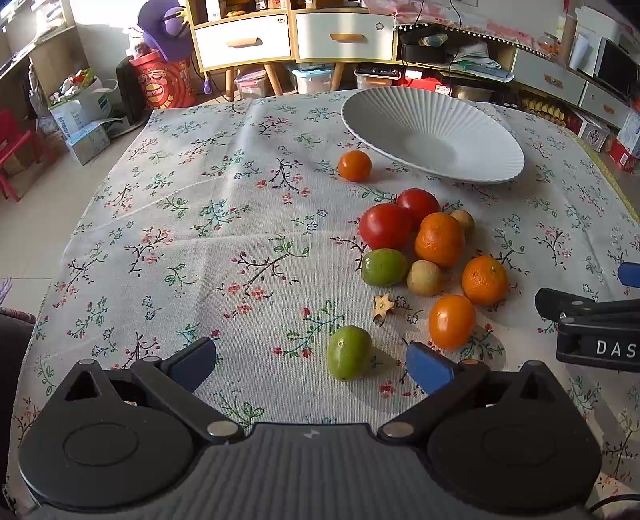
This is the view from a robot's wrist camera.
Q: Can you tell me if the green fruit at [383, 267] is too wide for a gripper that opens to 2 cm? Yes or no?
A: Yes
Q: Would getting the green fruit at [383, 267] to the white ribbed plate at [432, 132] involve moving it closer to the camera or farther from the camera?
A: farther
Q: For reaching the green fruit at [383, 267], does the white ribbed plate at [432, 132] go up or down in the picture?
A: down
